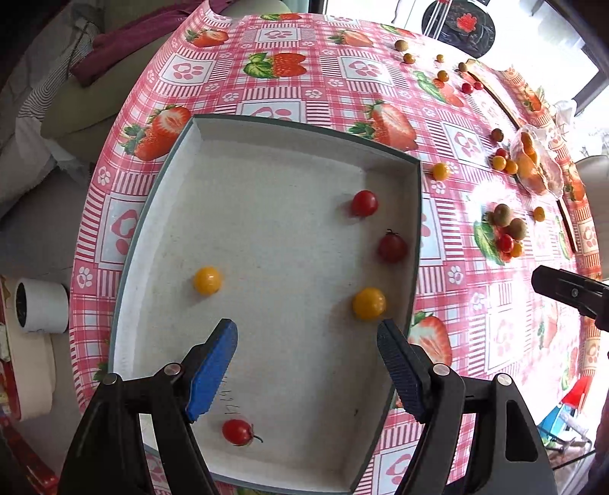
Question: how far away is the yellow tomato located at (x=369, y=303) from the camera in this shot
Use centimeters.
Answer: ~16.1 centimeters

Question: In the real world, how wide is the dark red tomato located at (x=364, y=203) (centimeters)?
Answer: ~2.2 centimeters

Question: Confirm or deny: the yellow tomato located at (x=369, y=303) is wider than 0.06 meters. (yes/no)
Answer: no

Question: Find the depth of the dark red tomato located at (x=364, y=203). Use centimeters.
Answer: ~18.0 centimeters

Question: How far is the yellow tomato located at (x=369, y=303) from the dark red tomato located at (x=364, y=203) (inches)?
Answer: ~3.1 inches

